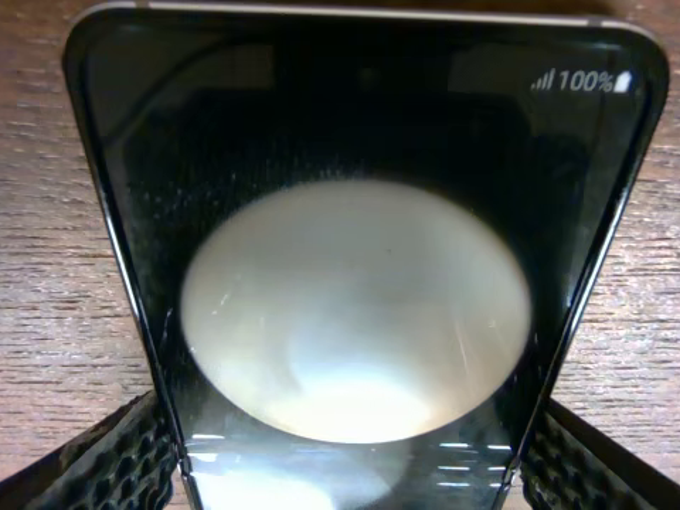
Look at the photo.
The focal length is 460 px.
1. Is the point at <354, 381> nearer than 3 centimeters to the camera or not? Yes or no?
No.
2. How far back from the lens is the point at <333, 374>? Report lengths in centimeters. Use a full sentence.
In camera coordinates, the point at <333, 374> has a depth of 7.5 centimeters.
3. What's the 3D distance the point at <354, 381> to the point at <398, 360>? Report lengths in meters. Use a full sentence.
The point at <354, 381> and the point at <398, 360> are 0.008 meters apart.
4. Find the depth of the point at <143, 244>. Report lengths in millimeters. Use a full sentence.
Along the camera's viewing axis, the point at <143, 244> is 66 millimeters out.
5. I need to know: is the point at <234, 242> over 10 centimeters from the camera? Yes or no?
No.
